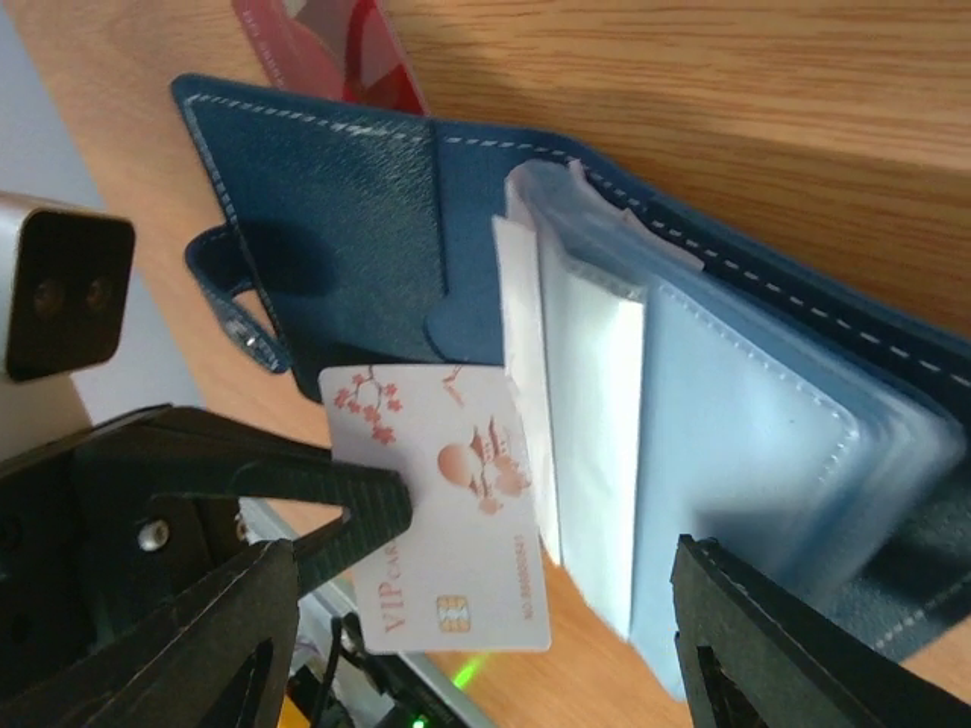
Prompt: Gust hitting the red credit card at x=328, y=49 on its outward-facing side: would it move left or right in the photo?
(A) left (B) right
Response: (B)

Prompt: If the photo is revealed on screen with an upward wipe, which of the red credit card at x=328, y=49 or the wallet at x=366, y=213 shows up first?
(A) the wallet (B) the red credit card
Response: (A)

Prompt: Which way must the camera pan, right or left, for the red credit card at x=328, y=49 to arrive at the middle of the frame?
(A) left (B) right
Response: (A)

